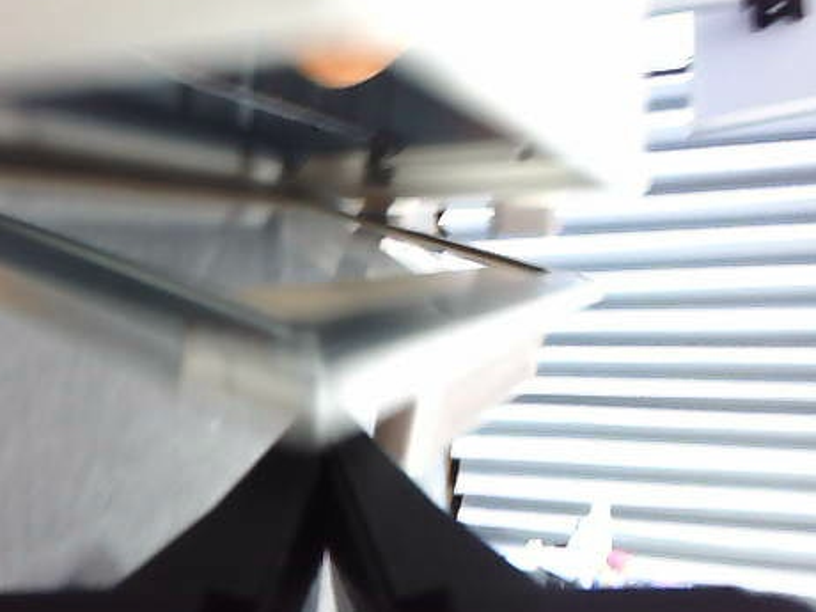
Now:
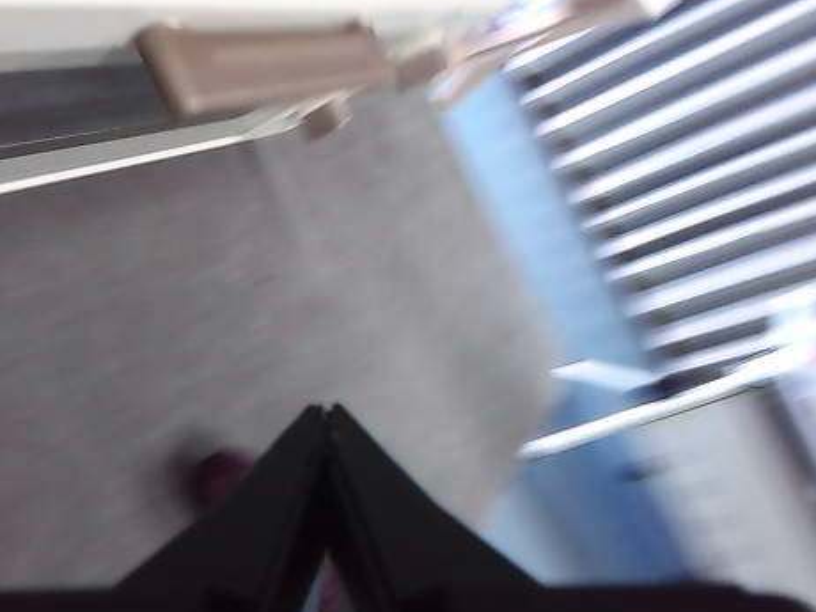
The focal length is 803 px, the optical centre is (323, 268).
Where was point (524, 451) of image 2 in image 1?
out of view
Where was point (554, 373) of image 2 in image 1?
hidden
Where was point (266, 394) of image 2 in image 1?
[193, 517]
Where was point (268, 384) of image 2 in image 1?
[198, 503]
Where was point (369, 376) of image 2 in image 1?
hidden
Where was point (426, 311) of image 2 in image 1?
hidden
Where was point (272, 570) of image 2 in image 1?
on the gripper
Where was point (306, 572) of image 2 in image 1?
on the gripper
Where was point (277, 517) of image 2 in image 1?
on the gripper
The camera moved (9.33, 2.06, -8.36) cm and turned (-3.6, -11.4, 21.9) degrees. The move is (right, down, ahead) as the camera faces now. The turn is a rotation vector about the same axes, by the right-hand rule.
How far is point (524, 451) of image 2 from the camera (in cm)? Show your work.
Match in image 1: out of view, so can't triangulate
Depth by eye ≈ 69.4 cm
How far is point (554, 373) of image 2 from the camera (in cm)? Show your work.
Match in image 1: hidden, so can't triangulate
Depth by eye ≈ 79.4 cm
